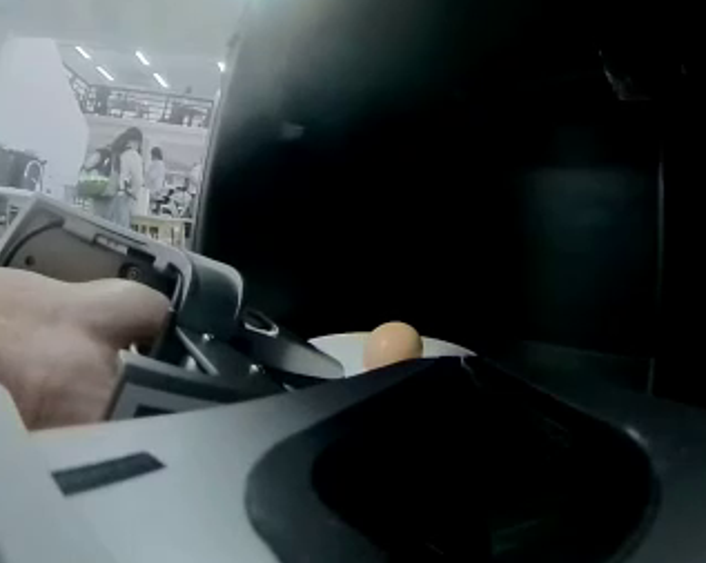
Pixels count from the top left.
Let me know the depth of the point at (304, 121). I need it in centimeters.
28.9 cm

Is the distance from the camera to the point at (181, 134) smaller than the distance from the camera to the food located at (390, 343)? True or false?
False

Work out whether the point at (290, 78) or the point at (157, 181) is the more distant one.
The point at (157, 181)

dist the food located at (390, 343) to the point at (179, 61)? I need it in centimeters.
476.9 cm

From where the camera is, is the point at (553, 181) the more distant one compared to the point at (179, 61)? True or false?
False

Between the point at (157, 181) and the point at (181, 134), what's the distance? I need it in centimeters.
62.5 cm

